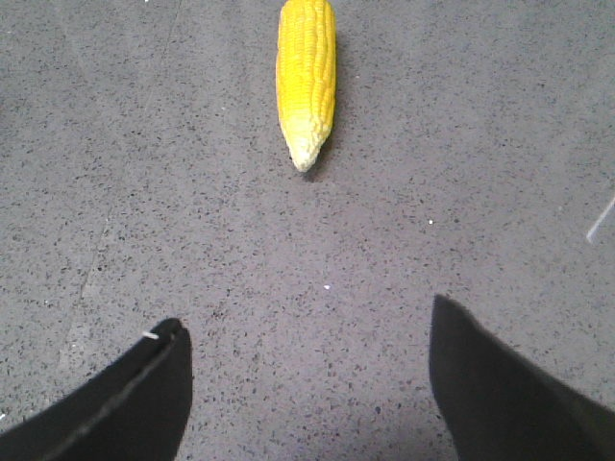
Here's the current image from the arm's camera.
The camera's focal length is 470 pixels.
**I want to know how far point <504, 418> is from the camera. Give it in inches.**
3.2

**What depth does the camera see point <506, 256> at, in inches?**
11.9

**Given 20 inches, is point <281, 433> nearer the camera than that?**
yes

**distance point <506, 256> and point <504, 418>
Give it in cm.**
24.3

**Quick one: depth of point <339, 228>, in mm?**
317

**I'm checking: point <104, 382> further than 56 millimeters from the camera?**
yes

